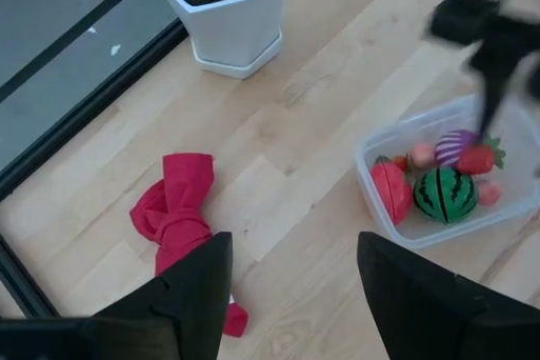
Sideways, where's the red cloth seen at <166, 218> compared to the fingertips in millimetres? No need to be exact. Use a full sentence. The sideways correction needed to align the end effector with the red cloth is 118mm left.
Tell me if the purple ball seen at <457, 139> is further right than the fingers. Yep
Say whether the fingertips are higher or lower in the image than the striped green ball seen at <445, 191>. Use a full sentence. The fingertips are lower in the image.
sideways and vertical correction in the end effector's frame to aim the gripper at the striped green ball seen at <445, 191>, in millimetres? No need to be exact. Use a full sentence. In the gripper's frame, pointing the fingers straight at the striped green ball seen at <445, 191> calls for a shift of 168mm right and 61mm down.
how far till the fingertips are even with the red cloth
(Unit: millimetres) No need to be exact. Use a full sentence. Looking down the gripper's axis, the fingertips are behind the red cloth by 236mm.
